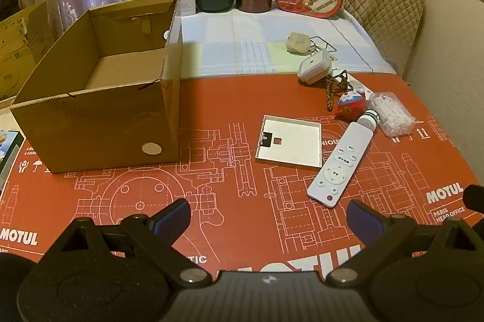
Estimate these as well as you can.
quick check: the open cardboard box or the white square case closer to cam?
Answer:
The open cardboard box is nearer the lens.
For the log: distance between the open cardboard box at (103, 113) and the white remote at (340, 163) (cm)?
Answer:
The distance is about 29.3 cm.
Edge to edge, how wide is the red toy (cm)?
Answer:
4.6 cm wide.
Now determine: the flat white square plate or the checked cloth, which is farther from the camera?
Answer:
That would be the checked cloth.
